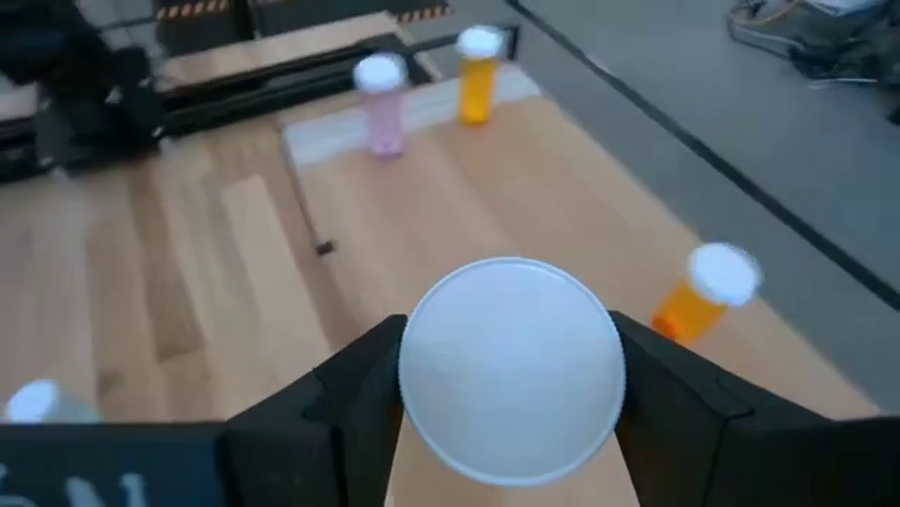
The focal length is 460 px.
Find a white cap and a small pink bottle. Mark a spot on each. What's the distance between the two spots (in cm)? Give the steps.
White cap: pixel (513, 359), depth ≈ 8.7 cm
Small pink bottle: pixel (380, 72), depth ≈ 26.4 cm
Gap in the image plane ≈ 13.8 cm
Depth gap = 26.4 − 8.7 = 17.7 cm
Total distance = √(gap in the image plane² + depth gap²) = √(13.8² + 17.7²) = 22.4 cm
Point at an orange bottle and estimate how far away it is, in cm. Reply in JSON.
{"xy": [717, 288], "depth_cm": 18.2}
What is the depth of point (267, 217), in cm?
46.6
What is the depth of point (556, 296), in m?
0.091
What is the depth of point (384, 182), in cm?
29.4
